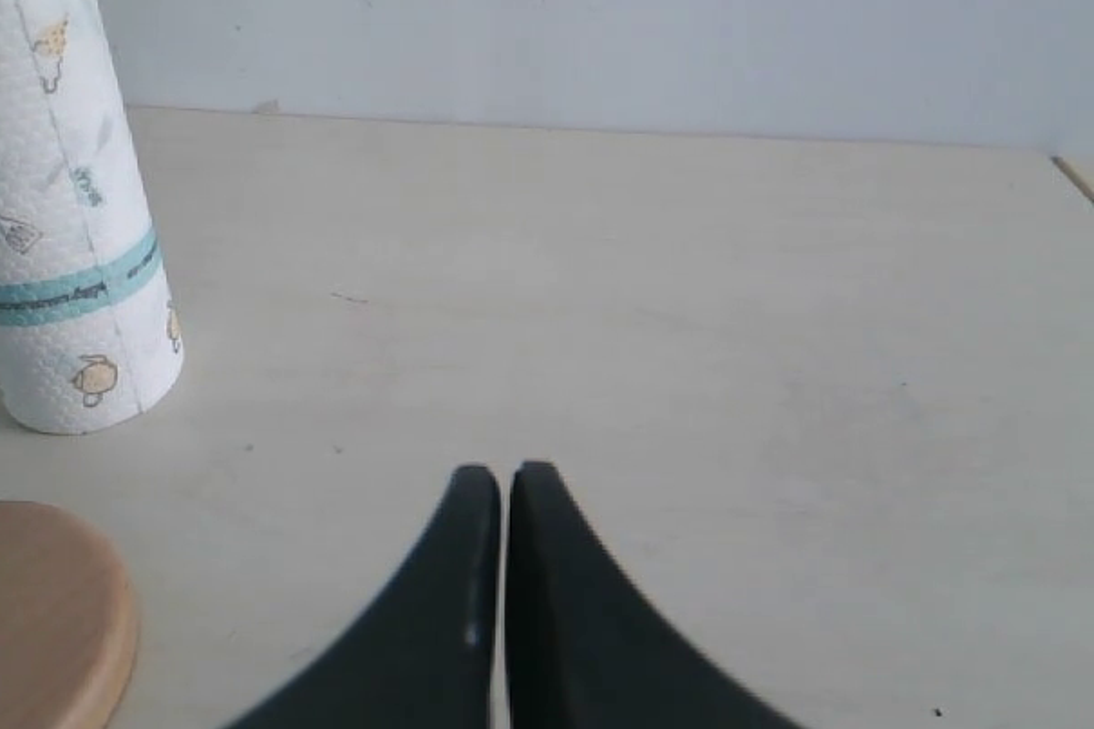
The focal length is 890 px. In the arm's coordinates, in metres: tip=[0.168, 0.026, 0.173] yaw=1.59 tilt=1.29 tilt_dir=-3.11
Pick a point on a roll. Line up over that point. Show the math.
Roll: pixel (55, 185)
Where the gripper would land: below the picture
Offset right in the picture ≈ -0.175 m
Offset up in the picture ≈ 0.226 m
Picture right, in the arm's axes = (cos(yaw), sin(yaw)) = (cos(1.59), sin(1.59)) = (-0.019, 1.000)
Picture up, in the arm's axes = (-sin(yaw), cos(yaw)) = (-1.000, -0.019)
Move = offset right × picture right + offset up × picture up = -0.175 × (-0.019, 1.000) + 0.226 × (-1.000, -0.019) = (-0.223, -0.179) m
New position = tip + move = (0.168, 0.026) + (-0.223, -0.179) = (-0.055, -0.153) m
Length of the move = √((-0.223)² + (-0.179)²) = 0.286 m
Lined up before moving (within 0.02 m)? 0.286 ≥ 0.02, so no
